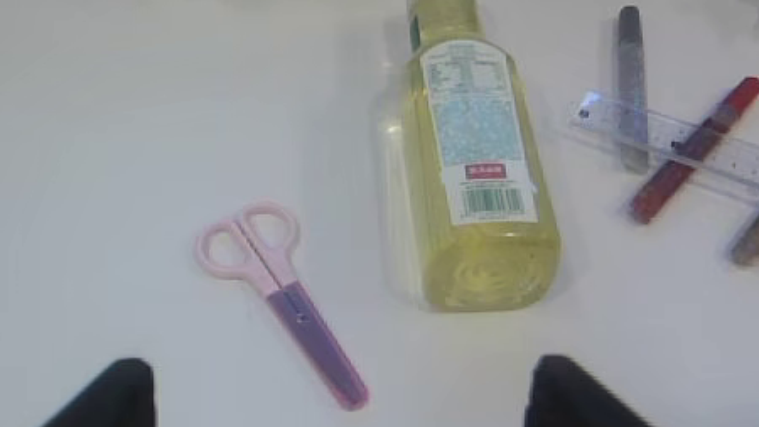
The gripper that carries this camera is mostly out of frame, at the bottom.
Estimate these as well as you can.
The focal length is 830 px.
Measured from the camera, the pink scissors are 419mm away.
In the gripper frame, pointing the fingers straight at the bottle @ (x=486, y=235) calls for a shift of 66mm to the right and 72mm down.
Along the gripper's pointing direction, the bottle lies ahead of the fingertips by 228mm.
